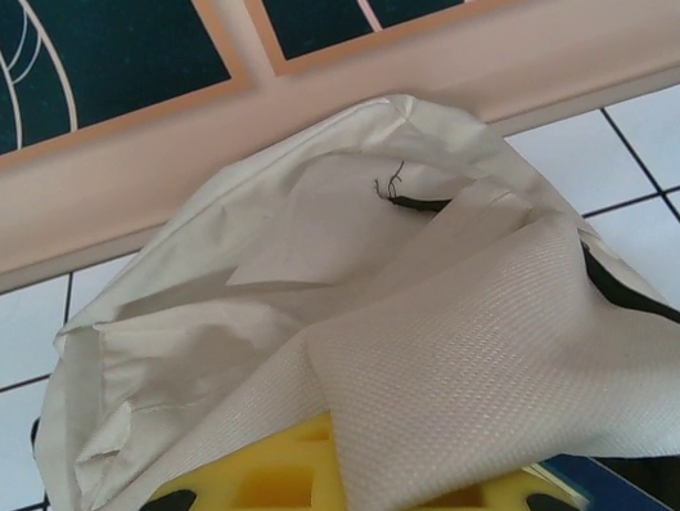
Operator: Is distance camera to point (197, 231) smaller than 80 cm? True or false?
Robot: true
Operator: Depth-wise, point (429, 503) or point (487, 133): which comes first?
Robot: point (429, 503)
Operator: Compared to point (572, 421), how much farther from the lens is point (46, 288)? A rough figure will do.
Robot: 40 cm
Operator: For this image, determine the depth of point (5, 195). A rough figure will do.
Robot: 44 cm
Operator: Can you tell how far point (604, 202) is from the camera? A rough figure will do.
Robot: 38 cm
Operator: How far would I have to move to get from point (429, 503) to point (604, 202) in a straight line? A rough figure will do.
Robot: 38 cm
